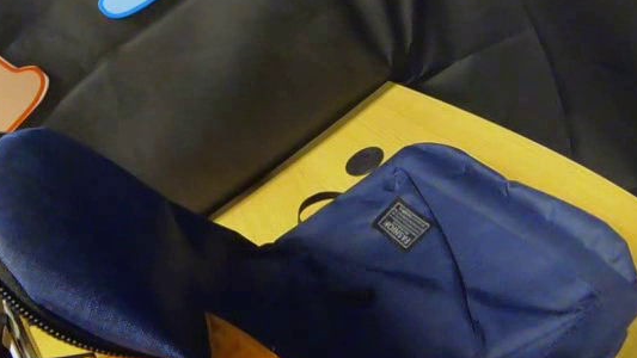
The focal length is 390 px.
(1) How far off is the spot at (111,148) from whoever took this picture? Roughly is fine.
Solution: It's roughly 49cm from the lens.
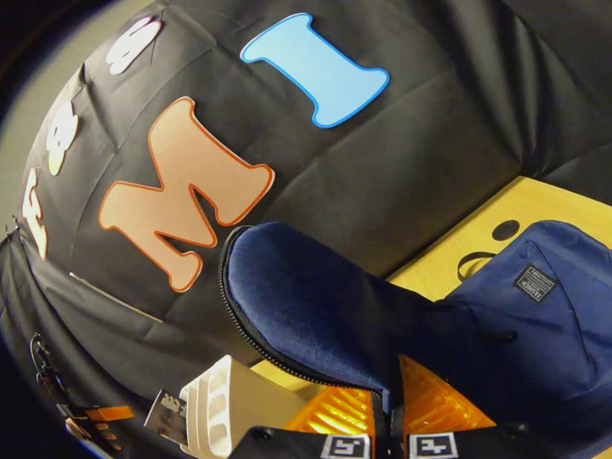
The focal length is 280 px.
(2) How far off is the spot at (471,96) from whoever took this picture? Roughly is fine.
Solution: It's roughly 44cm from the lens.
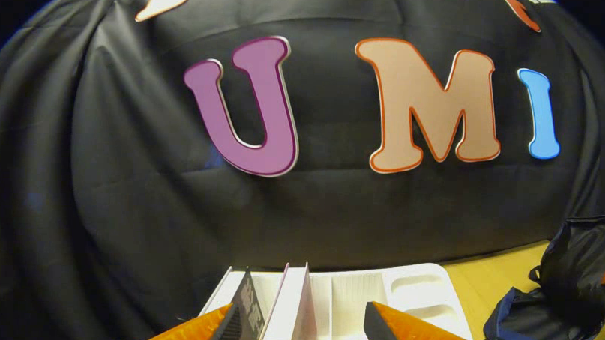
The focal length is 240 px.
(3) How far off is the spot at (333,61) from whoever took this picture? Roughly is fine.
Solution: It's roughly 46cm from the lens.
